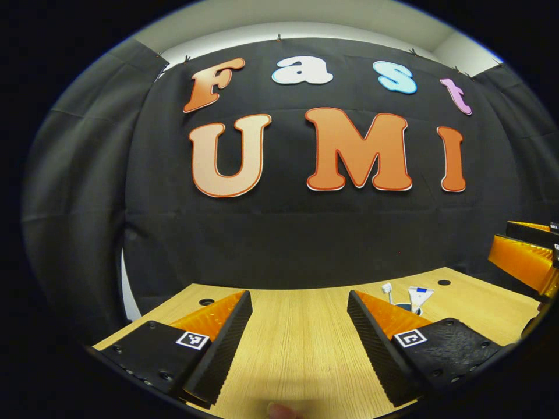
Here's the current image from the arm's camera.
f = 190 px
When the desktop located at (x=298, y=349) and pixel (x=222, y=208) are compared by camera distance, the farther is pixel (x=222, y=208).
